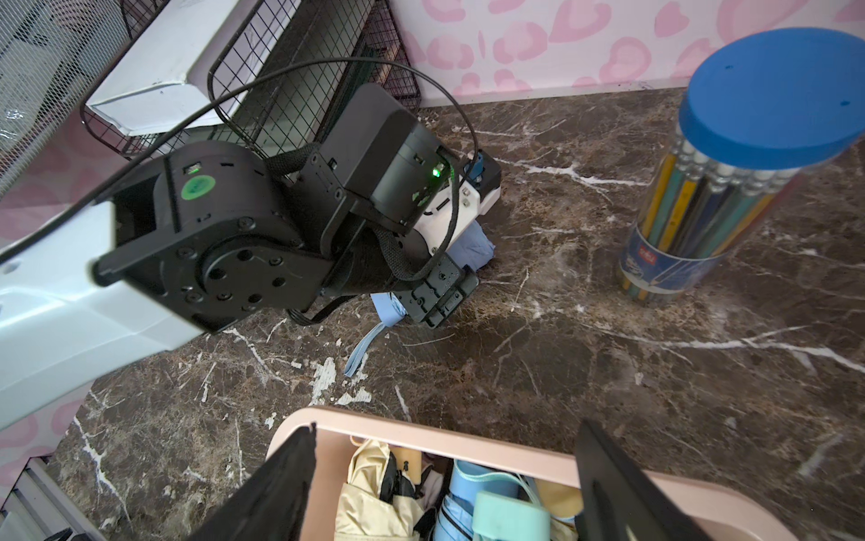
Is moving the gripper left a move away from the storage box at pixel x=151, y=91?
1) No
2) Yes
1
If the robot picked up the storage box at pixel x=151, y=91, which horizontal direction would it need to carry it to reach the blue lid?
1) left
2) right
2
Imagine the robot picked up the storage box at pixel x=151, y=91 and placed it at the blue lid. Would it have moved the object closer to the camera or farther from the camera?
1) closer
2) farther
1
